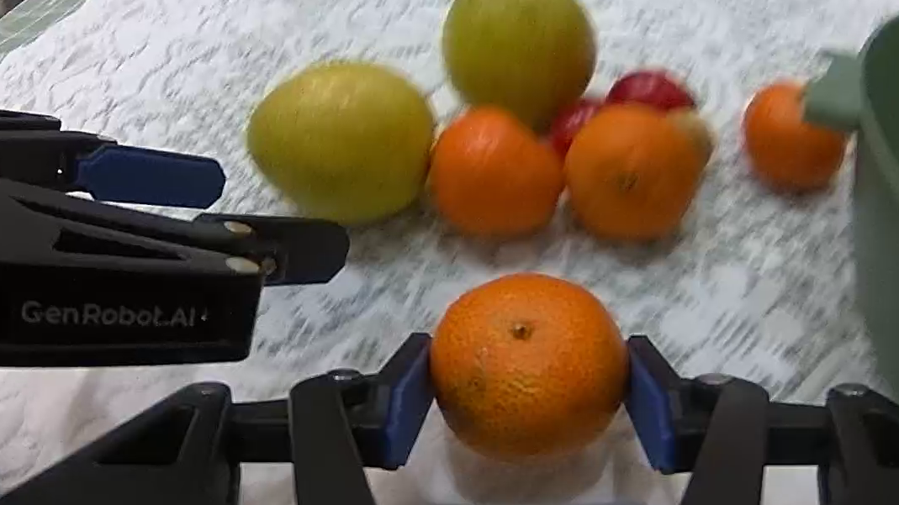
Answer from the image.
Moving straight at a fixed speed, which of the fruit located at [528, 360] or the orange located at [495, 181] would take the camera fewer seconds to touch?
The fruit

In top-left-origin pixel coordinates, would checking whether the y of the fruit located at [528, 360] is below the y of the orange located at [495, 181] numerically return true?
No

